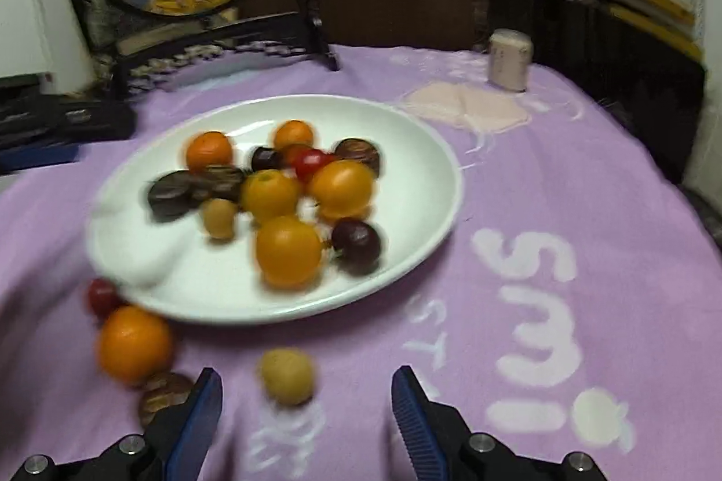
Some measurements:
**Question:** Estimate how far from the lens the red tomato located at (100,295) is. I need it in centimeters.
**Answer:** around 18.0cm

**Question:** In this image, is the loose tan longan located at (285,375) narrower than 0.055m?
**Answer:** yes

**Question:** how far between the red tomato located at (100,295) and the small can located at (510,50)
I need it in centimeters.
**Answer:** around 54.8cm

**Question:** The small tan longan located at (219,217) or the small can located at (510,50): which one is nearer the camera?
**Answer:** the small tan longan

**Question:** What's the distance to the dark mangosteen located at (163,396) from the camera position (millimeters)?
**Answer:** around 139mm

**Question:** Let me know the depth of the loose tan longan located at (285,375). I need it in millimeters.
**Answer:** around 143mm

